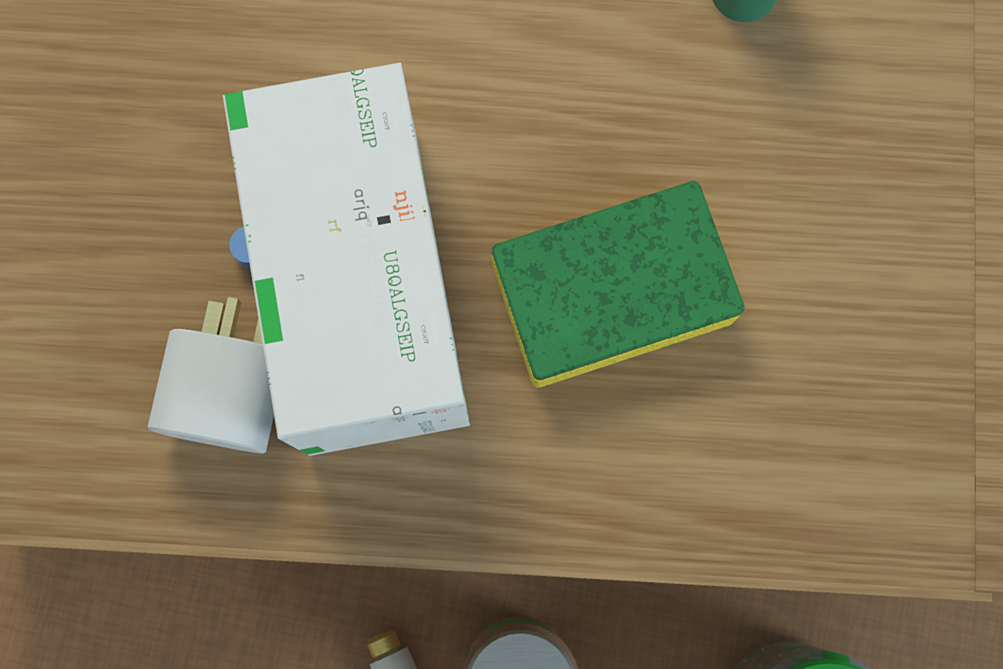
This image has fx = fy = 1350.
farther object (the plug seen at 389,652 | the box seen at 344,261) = plug
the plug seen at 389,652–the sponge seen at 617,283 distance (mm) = 371
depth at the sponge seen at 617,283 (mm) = 548
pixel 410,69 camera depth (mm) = 594
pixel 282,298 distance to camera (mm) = 494
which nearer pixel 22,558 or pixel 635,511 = pixel 635,511
